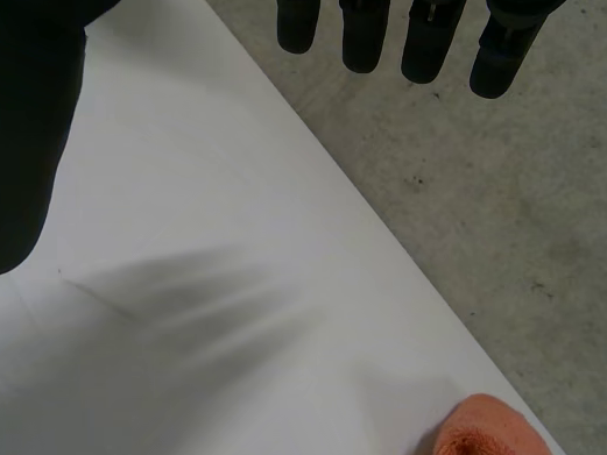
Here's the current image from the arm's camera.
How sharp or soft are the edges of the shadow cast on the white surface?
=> The shadow's edges are soft and blurry.
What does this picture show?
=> Black robotic fingers hover above a white surface that casts a soft shadow pattern, with a fuzzy orange-pink item at the bottom edge and a speckled grey floor beyond.
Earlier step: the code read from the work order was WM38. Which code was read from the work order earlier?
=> WM38
Report the depth value at the surface at (594, 240). No need to be exact.
=> 568 millimeters
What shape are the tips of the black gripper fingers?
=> The fingertips are rounded.
